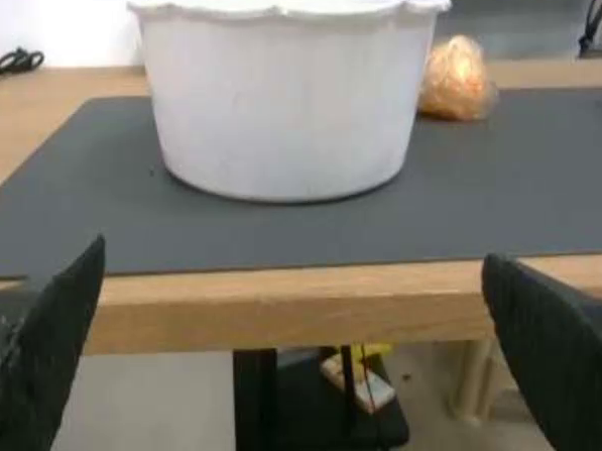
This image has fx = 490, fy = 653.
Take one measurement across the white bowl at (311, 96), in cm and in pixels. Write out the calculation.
Physical size: about 18.5 cm
Edges: (152, 96), (417, 96)
Apparent size = 417 - 152 = 265 px
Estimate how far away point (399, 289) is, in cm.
27.4
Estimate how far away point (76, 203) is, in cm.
35.2
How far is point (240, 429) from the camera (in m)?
1.190
